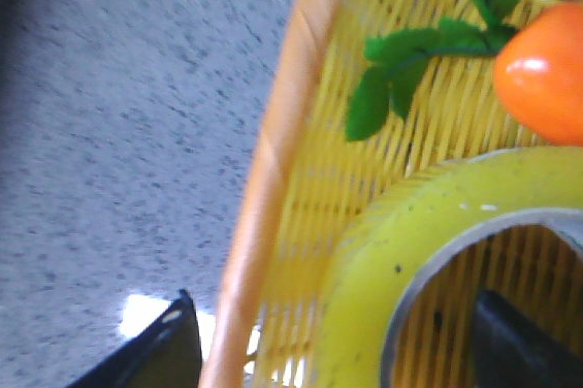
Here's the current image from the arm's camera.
Current distance from fingertips to the yellow basket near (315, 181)? I estimate 5.5 cm.
